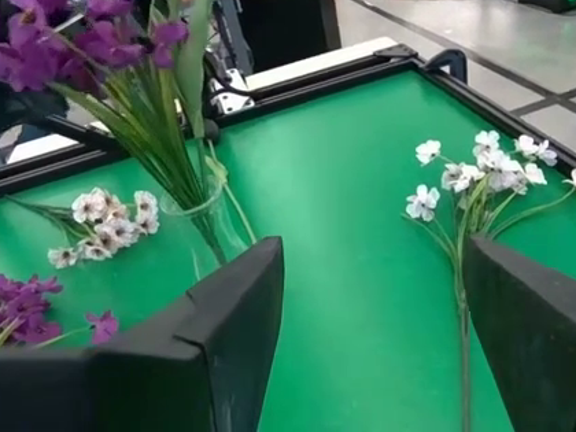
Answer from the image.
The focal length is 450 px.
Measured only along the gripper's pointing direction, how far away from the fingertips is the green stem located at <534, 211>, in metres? 0.317
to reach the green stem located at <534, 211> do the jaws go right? Yes
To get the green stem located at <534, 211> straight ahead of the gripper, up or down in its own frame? down
